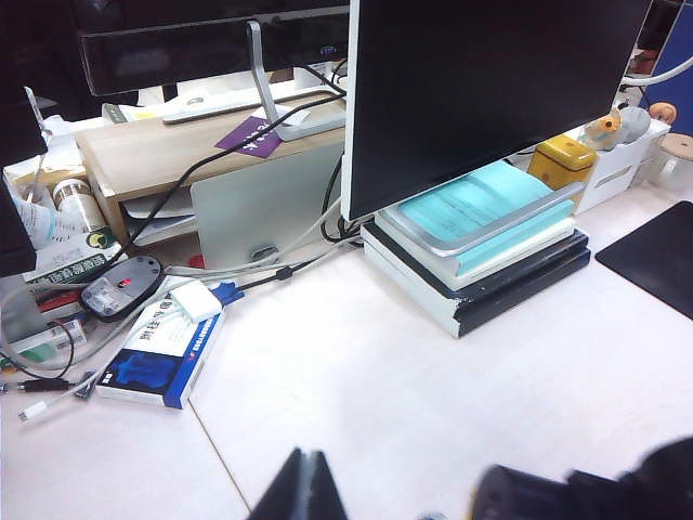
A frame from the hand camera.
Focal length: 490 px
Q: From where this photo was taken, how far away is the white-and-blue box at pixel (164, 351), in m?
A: Approximately 0.585 m
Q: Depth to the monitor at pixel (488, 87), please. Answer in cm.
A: Approximately 55.5 cm
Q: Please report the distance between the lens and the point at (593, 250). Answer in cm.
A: Approximately 82.6 cm
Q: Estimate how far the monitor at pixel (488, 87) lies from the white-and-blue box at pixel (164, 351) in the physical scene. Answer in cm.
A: Approximately 48.4 cm
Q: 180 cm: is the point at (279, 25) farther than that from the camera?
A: No
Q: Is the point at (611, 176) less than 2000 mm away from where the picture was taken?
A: Yes
